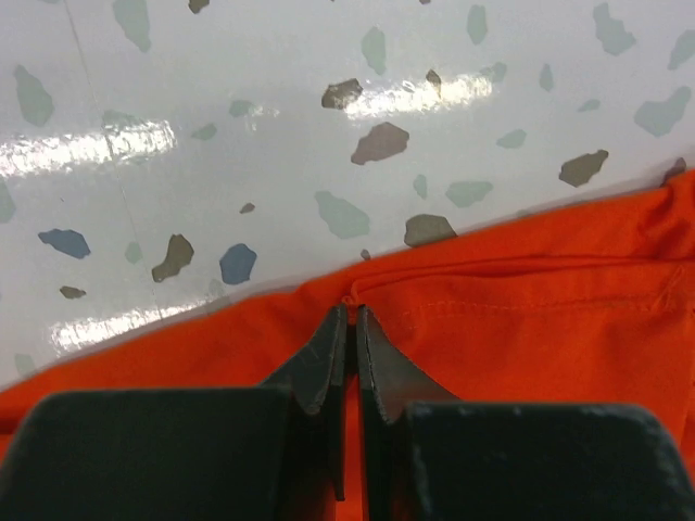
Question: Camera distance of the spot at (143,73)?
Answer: The camera is 13.1 cm from the spot at (143,73).

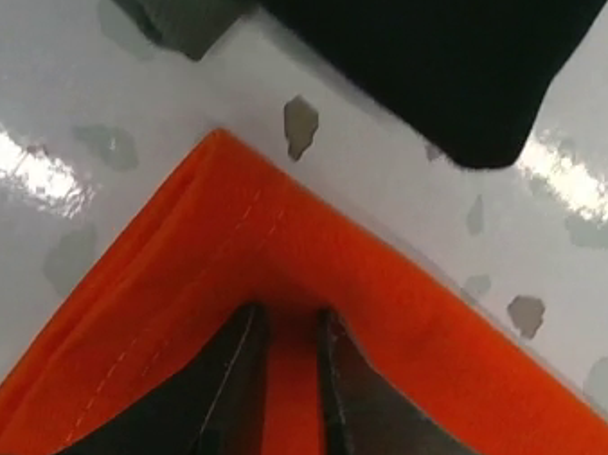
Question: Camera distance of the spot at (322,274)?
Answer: The camera is 14.7 cm from the spot at (322,274).

